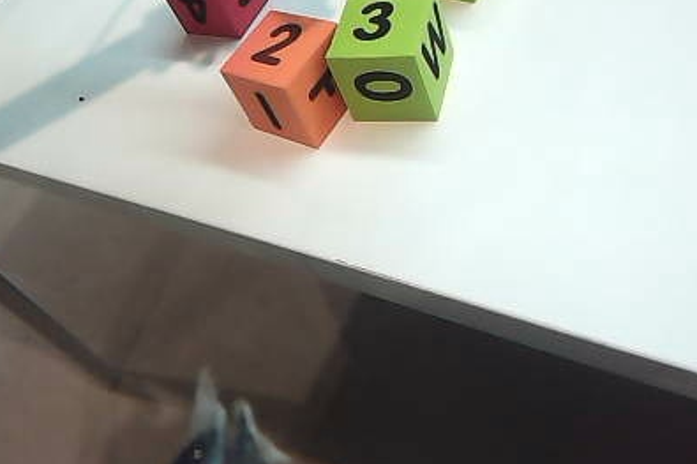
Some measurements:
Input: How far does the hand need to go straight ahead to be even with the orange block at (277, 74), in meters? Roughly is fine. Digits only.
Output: 0.31
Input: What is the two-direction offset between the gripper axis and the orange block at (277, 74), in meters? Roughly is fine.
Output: left by 0.01, then down by 0.12
